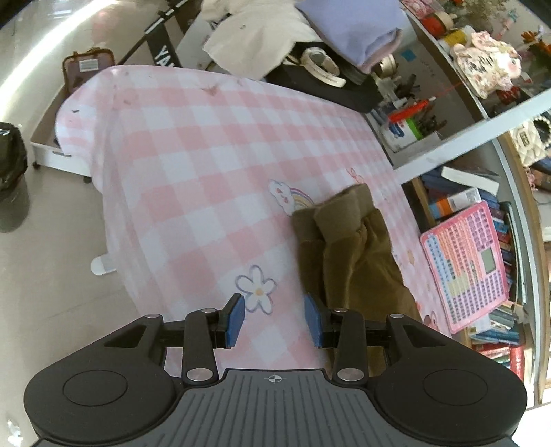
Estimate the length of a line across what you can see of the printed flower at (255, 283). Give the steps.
True size: about 3.8 cm
Edge pixels: (251, 312), (258, 266)
Size in the image = sqrt((258 - 251)^2 + (312 - 266)^2) = 47 px
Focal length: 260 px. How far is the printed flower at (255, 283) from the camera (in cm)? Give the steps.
Distance = focal length * true size / size in the image = 260 * 3.8 / 47 = 21.0 cm
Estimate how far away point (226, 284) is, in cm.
18.2
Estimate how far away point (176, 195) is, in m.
0.18
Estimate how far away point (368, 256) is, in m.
0.27
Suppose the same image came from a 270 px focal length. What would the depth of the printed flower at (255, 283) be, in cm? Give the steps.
Distance = focal length * true size / size in the image = 270 * 3.8 / 47 = 21.8 cm
